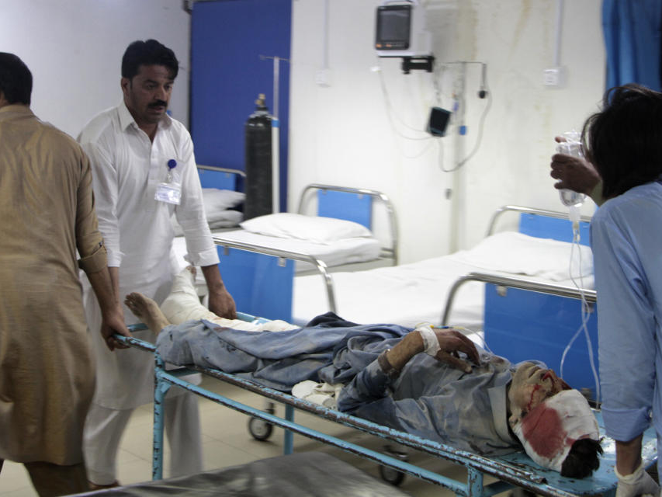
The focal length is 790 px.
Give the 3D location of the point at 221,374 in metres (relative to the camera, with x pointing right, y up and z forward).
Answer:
(-0.34, -0.39, 2.43)

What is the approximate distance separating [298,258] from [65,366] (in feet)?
4.49

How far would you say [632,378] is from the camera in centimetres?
159

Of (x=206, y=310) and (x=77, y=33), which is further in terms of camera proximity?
(x=77, y=33)

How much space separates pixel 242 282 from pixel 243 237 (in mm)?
1594

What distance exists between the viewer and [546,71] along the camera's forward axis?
15.8 ft

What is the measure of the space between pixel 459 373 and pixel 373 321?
1662mm

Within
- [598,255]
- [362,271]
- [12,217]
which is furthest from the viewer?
[362,271]

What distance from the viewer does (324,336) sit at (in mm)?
2512

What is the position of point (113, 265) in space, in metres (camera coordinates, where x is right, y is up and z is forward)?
(-0.77, -0.06, 2.81)

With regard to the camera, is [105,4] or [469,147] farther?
[105,4]

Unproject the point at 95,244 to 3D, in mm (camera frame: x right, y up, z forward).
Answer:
(-782, 14, 2611)

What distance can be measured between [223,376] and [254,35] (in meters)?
4.70

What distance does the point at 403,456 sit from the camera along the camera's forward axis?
343 cm

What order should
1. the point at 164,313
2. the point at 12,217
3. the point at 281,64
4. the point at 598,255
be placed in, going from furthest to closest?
the point at 281,64
the point at 164,313
the point at 12,217
the point at 598,255

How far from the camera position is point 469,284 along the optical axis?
15.0 feet

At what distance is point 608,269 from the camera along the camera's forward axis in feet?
5.33

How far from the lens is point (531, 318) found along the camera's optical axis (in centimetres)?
298

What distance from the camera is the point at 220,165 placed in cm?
704

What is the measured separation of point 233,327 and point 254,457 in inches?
39.1

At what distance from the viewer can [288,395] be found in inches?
88.3

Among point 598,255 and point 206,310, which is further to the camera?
point 206,310

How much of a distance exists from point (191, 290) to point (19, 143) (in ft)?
3.13
